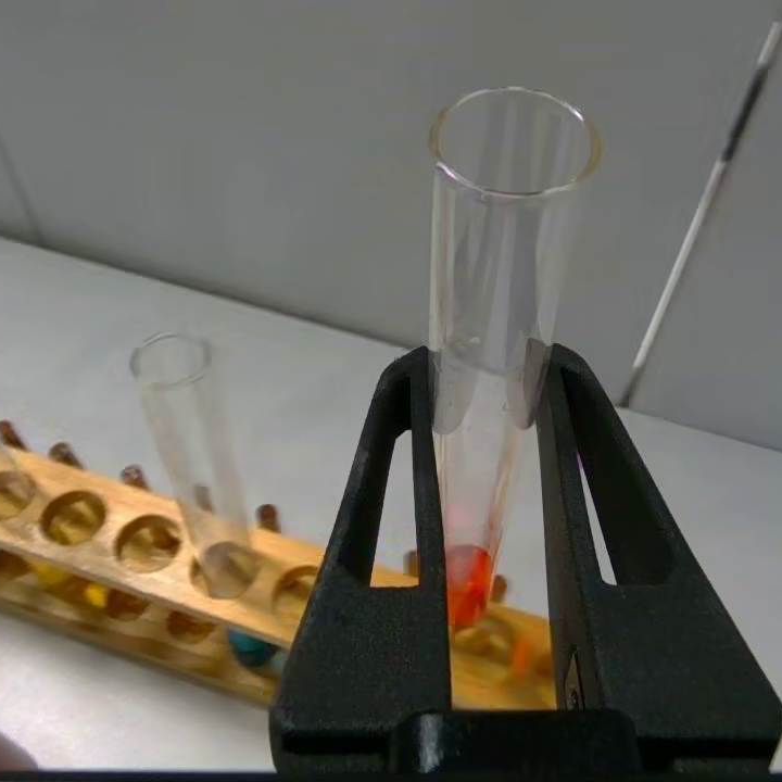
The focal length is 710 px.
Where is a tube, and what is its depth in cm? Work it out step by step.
Location: (172, 360)
Edges: (168, 474), (232, 453)
Size in the image = sqrt((232 - 168)^2 + (474 - 453)^2) = 67 px
Actual size: about 1.6 cm
Depth = focal length * actual size / size in the image = 710 * 1.6 / 67 = 17.0 cm
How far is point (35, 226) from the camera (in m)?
0.472
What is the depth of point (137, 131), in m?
0.386
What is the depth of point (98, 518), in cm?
26.0
